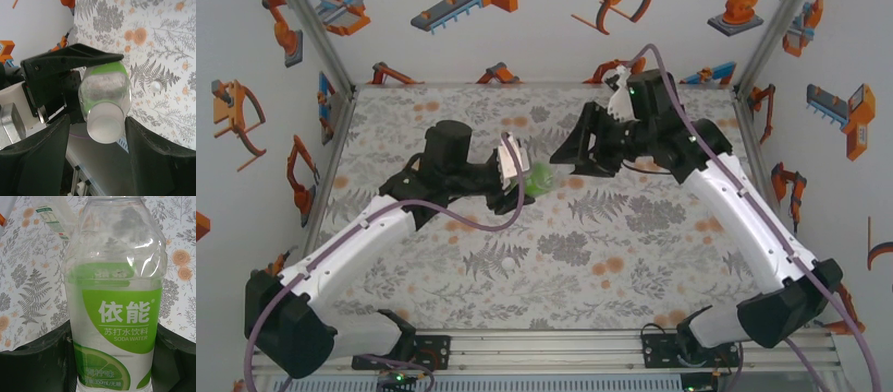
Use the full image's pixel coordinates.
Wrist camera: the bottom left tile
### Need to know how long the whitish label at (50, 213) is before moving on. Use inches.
About 4.2 in.

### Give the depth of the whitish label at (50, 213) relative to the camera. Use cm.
I'd estimate 36.4 cm.

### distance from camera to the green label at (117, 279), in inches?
Looks like 3.1 in.

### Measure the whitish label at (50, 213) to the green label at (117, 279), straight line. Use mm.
Looks like 365 mm.

